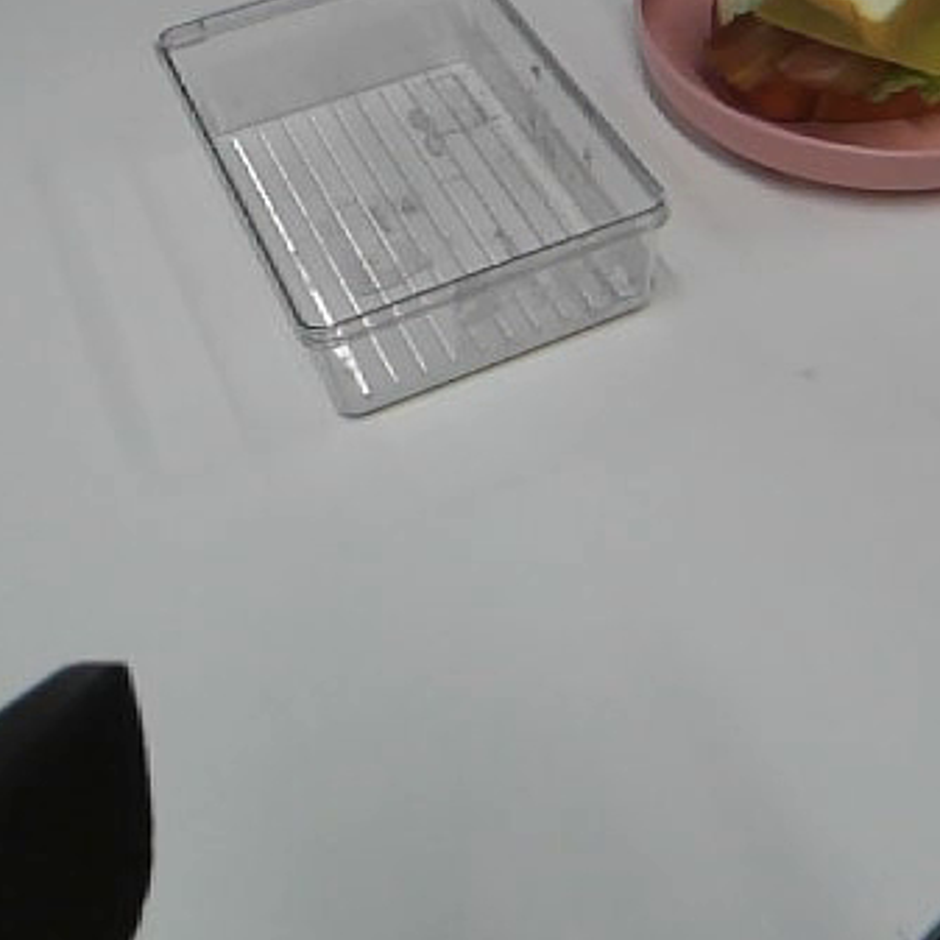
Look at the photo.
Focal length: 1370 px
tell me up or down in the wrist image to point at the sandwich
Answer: The gripper should go up.
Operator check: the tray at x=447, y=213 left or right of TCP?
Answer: Left, I think.
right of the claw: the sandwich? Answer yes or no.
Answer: Yes.
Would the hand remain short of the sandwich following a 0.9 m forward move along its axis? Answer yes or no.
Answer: No.
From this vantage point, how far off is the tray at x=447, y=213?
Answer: I'd estimate 0.540 m.
